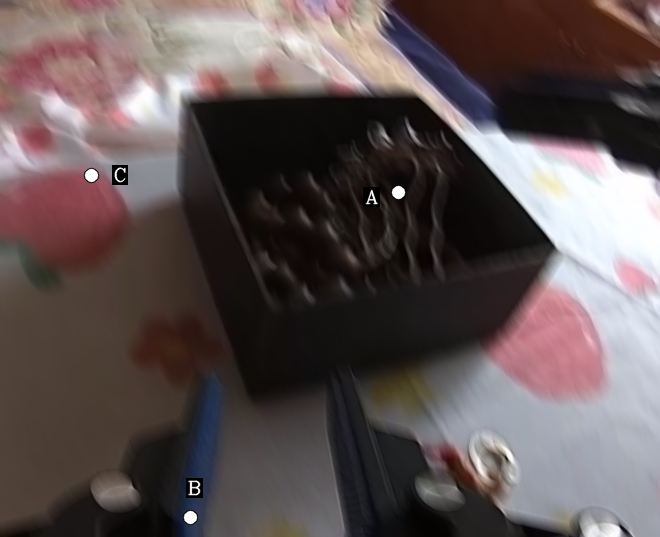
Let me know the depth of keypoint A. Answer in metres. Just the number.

0.264

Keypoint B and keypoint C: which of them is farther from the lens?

keypoint C

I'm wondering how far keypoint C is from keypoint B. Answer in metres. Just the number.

0.233

